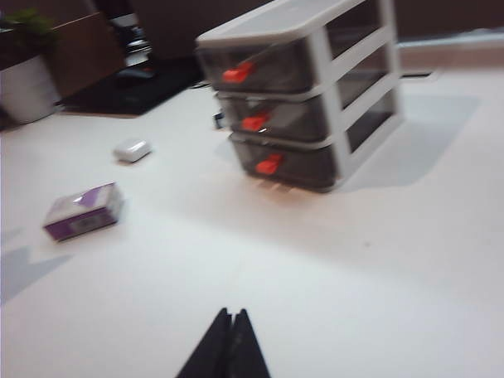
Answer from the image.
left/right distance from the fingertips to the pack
left: 20.1 centimeters
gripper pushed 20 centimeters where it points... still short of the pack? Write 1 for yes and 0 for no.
1
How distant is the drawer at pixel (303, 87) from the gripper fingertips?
25.1 centimeters
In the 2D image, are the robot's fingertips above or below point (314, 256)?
below
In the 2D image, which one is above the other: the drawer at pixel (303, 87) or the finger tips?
the drawer at pixel (303, 87)
